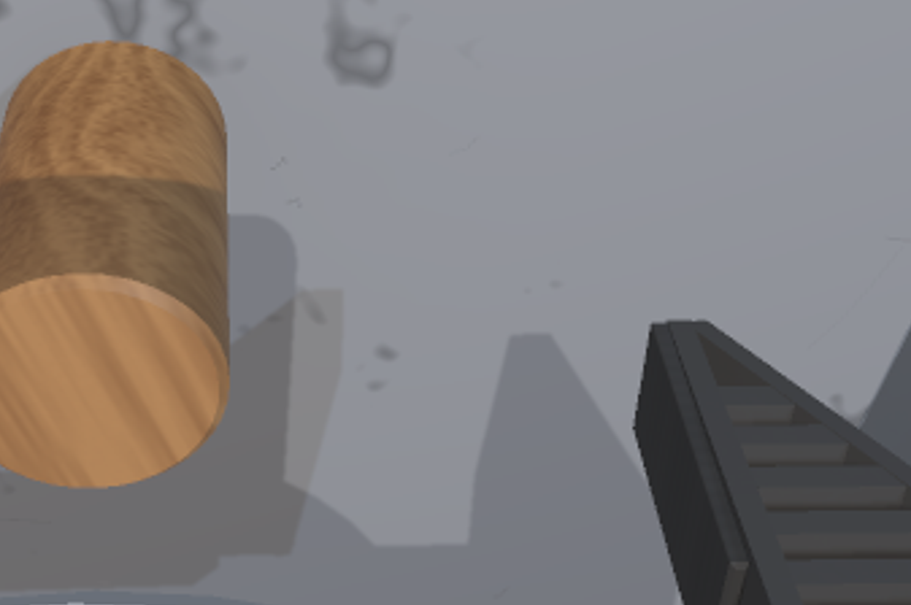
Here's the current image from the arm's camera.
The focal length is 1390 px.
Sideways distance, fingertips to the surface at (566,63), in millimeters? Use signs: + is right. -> 40
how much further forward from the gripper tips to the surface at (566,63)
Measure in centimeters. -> 4.3
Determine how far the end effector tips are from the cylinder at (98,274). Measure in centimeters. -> 1.6
